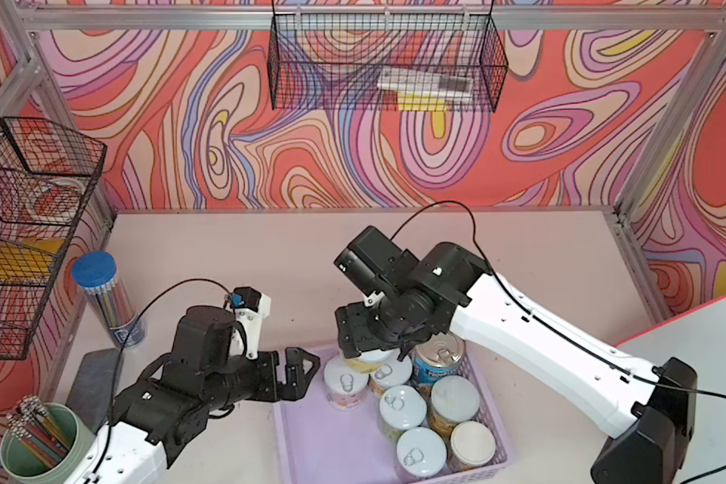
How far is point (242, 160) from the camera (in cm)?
116.5
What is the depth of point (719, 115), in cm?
97.5
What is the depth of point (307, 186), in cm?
121.6
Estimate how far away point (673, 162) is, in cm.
109.6
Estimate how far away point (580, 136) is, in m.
1.13
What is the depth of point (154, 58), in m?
0.98
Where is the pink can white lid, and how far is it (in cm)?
(420, 451), 82.7 cm
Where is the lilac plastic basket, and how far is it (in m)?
(344, 460), 0.874 m
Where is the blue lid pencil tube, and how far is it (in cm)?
(97, 272), 86.7 cm
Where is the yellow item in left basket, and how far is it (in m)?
(31, 260), 0.728 m
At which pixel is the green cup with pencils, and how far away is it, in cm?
(31, 419), 74.0 cm
